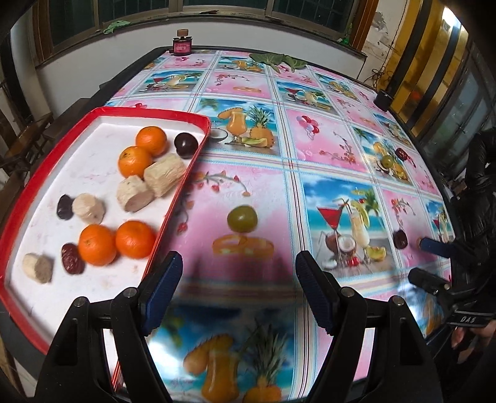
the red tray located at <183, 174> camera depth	17.5 centimetres.
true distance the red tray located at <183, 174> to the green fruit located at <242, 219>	7.1 centimetres.
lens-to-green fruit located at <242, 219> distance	16.1 centimetres.
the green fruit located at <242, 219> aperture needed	2.7 centimetres.
